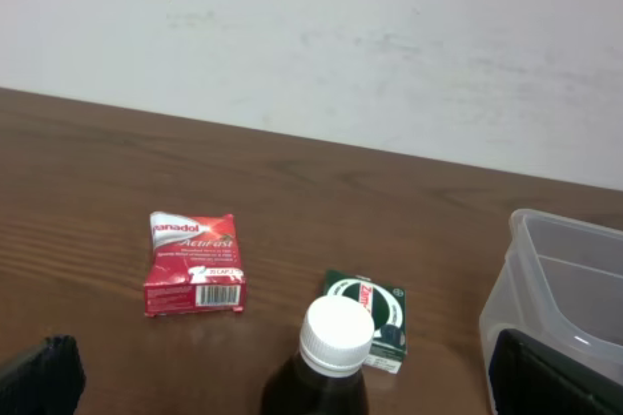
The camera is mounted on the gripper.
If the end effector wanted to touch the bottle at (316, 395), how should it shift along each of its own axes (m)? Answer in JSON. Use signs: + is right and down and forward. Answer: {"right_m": 0.018, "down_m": 0.084, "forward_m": 0.059}
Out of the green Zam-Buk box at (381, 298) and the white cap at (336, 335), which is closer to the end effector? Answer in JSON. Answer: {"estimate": "white cap"}
